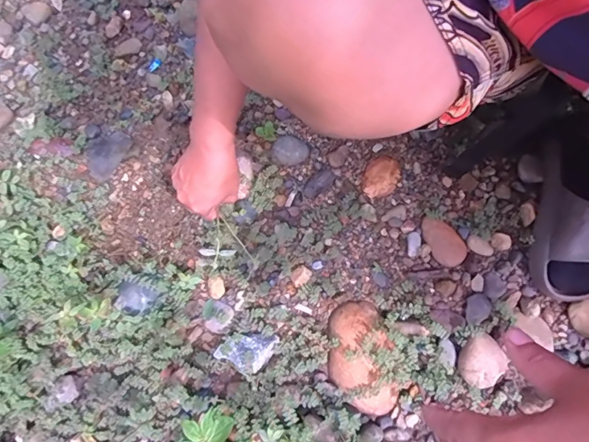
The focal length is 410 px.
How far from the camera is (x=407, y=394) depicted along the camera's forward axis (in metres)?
0.497

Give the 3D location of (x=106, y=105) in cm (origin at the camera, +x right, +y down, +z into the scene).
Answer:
(-28.4, -17.5, 62.8)

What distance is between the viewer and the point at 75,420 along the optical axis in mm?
520

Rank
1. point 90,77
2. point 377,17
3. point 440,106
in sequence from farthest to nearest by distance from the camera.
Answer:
1. point 90,77
2. point 440,106
3. point 377,17

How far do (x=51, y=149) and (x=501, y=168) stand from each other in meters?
0.646

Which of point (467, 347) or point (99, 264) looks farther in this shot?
point (99, 264)

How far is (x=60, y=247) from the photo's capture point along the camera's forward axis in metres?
0.570

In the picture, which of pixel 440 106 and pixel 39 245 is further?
pixel 39 245

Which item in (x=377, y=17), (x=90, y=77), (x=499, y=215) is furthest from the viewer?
(x=90, y=77)

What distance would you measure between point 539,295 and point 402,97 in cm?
41.9

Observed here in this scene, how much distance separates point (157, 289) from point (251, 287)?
12.2cm

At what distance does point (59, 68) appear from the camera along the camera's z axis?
2.137 feet

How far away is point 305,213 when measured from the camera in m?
0.573

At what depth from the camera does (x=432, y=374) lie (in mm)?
492

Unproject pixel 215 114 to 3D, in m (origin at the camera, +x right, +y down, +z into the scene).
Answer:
(-0.082, -0.113, 0.432)

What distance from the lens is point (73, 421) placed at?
1.703 ft

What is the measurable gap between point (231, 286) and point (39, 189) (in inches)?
12.41

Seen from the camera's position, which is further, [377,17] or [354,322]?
[354,322]

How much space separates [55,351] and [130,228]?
182 mm

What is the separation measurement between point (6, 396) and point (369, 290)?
1.549 feet

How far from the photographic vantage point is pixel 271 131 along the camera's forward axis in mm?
585

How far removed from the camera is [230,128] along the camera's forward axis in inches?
17.68

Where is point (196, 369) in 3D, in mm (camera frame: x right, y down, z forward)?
(-120, 184, 514)
